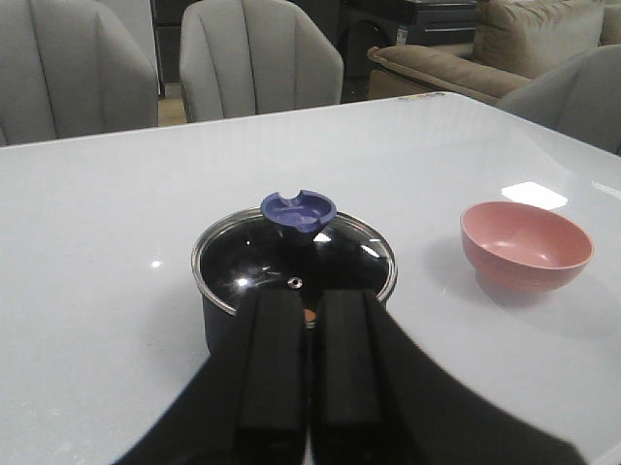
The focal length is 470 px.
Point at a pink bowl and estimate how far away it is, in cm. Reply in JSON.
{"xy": [525, 247], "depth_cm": 55.7}
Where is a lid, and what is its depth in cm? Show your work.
Pixel: (243, 254)
Edge pixels: (192, 263), (392, 253)
Size in the image = √((392 - 192)² + (263 - 253)²) = 200 px
Real size ≈ 16.7 cm
Distance from the camera = focal length · real size / size in the image = 470 · 16.7 / 200 = 39.2 cm
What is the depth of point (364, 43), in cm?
219.7
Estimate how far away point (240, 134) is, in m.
0.865
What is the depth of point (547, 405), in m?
0.392
